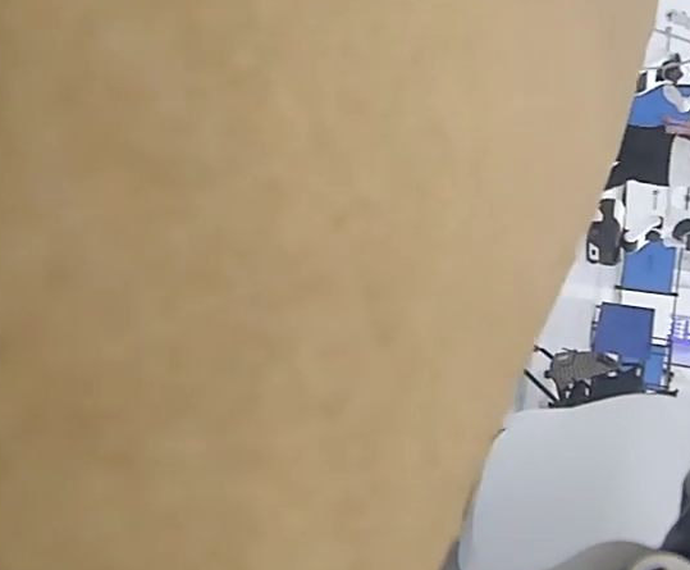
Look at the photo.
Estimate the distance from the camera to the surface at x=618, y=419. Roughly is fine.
Approximately 48 centimeters

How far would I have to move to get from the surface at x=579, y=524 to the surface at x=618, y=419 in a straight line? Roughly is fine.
Approximately 9 centimeters

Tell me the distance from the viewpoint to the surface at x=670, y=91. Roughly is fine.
Approximately 469 centimeters

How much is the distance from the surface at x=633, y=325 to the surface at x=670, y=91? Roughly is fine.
Approximately 239 centimeters

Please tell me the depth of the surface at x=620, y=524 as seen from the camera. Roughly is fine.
Approximately 42 centimeters

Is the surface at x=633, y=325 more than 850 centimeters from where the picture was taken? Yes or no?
No

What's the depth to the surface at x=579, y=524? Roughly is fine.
Approximately 44 centimeters

